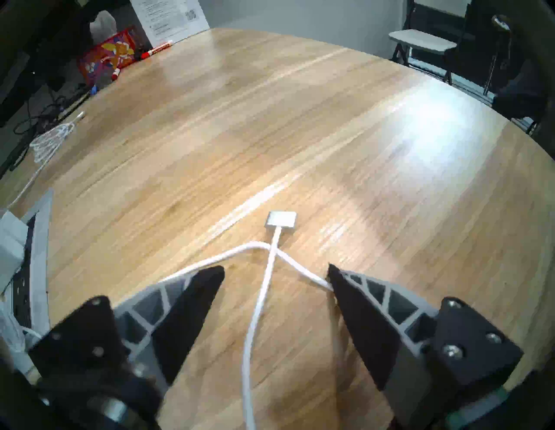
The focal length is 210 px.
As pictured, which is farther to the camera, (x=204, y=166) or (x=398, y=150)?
(x=204, y=166)

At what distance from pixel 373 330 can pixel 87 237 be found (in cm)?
23.7

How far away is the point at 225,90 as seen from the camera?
0.284 m

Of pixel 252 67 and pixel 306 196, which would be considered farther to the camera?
pixel 252 67

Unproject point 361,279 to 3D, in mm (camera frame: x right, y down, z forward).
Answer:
(40, 31, 97)

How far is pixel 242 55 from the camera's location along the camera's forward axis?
36.7cm

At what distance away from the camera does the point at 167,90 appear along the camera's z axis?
0.336 meters

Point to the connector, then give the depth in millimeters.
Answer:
(281, 219), 139 millimeters

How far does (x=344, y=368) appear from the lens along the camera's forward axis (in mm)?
93

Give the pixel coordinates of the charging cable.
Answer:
[263, 288]

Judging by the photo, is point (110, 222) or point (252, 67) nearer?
point (110, 222)

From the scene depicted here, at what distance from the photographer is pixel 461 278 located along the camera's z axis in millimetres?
103

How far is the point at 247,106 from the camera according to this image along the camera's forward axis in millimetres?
244

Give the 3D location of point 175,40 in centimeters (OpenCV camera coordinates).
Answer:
(-34.4, -58.8, 61.2)

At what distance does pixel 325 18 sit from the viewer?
1.087 metres

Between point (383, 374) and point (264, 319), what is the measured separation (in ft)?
0.211

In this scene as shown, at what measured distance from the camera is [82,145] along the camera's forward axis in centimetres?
29.6

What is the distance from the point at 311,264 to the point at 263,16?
127.9 cm

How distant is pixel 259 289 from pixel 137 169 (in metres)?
0.192
